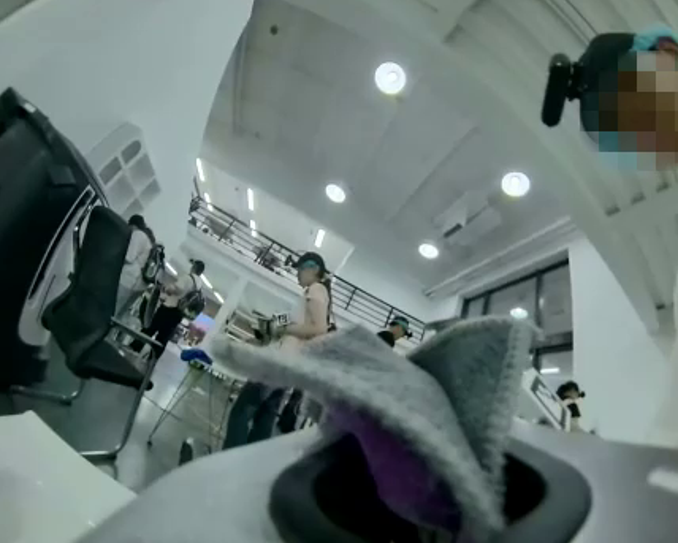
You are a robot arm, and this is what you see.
### Compute the depth of pixel (x=358, y=257) in camera coordinates. Round it. Say it as you would aloud.
Seven hundred twenty-six centimetres.

### Compute the depth of pixel (x=274, y=219) in camera coordinates. Round it. Say it as you would aloud.
Seven hundred eighty-two centimetres.

### Compute the depth of pixel (x=295, y=116) in camera coordinates. Round it. Say it as you would aloud.
Five hundred eighty-five centimetres.

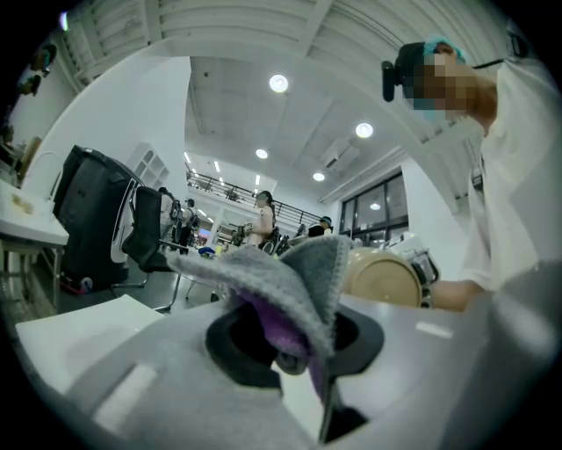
### Compute the depth of pixel (x=392, y=180) in camera coordinates. Round it. Say it as you would aloud.
Four hundred seven centimetres.

### Compute the depth of pixel (x=399, y=173) in camera coordinates. Round it. Say it as you would aloud.
Three hundred seventy-four centimetres.

### Compute the depth of pixel (x=390, y=199) in camera coordinates. Round it. Say it as you would aloud.
Four hundred four centimetres.

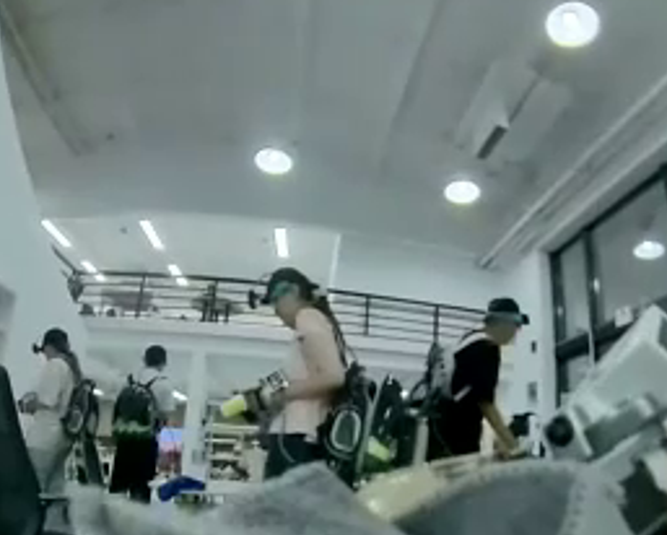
### Compute the depth of pixel (x=419, y=271) in camera coordinates. Round it. Say it as you would aloud.
Seven hundred ten centimetres.

### Compute the depth of pixel (x=81, y=177) in camera coordinates. Round it. Say it as you would aloud.
Seven hundred nineteen centimetres.

### Compute the depth of pixel (x=323, y=224) in camera coordinates. Round it. Say it as you would aloud.
Seven hundred thirty-eight centimetres.

